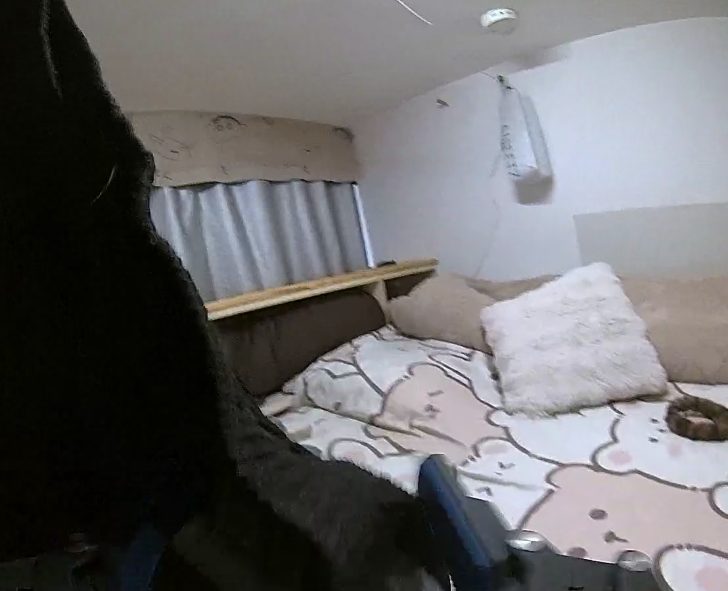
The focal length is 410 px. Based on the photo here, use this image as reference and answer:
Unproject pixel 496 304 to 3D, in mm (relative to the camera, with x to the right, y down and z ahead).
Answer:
(364, 16, 1076)

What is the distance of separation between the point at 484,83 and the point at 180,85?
1.060 meters

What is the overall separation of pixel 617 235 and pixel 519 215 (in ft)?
1.229

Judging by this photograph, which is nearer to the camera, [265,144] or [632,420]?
[632,420]

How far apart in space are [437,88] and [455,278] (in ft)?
2.518

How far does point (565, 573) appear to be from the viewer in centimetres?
6.4

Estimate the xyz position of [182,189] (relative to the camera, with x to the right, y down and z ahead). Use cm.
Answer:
(-56.5, -35.7, 117.9)

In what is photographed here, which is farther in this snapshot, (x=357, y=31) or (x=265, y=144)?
(x=265, y=144)

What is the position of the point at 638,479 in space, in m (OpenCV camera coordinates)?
(0.413, 0.239, 0.444)

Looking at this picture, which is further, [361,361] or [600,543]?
[361,361]

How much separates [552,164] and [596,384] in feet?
2.656

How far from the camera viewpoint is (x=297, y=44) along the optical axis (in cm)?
99.4

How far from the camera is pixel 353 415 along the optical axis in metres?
0.931

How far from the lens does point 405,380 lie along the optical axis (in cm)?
96.9

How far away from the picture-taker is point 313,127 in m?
1.584

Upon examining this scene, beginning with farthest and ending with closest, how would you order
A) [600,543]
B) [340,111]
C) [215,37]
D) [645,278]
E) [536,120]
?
[340,111] > [536,120] > [645,278] > [215,37] > [600,543]

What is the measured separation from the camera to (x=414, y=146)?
1.619m

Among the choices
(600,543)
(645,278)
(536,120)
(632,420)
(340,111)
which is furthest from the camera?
(340,111)

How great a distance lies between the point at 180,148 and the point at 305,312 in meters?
0.682

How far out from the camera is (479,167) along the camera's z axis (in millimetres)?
1455

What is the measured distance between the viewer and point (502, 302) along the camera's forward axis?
1.073m

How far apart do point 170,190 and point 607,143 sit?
4.686ft

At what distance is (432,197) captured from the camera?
1.619 meters
